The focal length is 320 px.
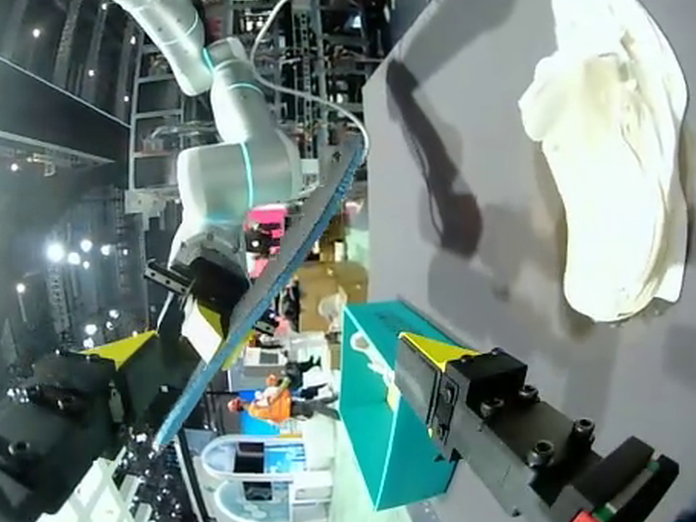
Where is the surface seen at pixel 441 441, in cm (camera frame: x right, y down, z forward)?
(2.9, 5.2, 8.1)

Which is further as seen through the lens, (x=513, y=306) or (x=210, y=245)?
(x=513, y=306)

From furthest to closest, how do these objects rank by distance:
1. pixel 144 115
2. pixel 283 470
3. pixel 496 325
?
1. pixel 283 470
2. pixel 144 115
3. pixel 496 325

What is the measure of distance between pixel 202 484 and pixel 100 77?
9.13 meters

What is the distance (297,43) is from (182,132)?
118.2 cm

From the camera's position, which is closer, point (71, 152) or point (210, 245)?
point (210, 245)

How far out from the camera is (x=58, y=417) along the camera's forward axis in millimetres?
42

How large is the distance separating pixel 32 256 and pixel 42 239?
0.34m

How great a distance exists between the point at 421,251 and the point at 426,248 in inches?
0.89

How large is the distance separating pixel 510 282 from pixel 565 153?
0.24 meters

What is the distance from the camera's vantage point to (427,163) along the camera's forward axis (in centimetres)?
59.8

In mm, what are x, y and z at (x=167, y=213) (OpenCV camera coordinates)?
(-3585, -895, 5703)

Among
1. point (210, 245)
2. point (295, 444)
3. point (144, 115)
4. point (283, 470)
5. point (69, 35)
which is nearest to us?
point (210, 245)

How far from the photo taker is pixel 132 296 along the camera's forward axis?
228.72 inches

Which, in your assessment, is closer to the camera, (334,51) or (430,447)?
(430,447)

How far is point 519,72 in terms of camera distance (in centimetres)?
31.0

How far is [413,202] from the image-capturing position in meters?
0.68

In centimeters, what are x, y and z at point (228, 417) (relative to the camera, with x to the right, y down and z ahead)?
(-257.6, 370.4, 652.7)

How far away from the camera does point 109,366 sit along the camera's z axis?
2.50 inches

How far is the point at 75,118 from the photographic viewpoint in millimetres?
3374

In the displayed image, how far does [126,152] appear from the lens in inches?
195.72

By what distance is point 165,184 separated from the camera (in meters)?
2.07

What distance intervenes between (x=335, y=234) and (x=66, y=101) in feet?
15.46
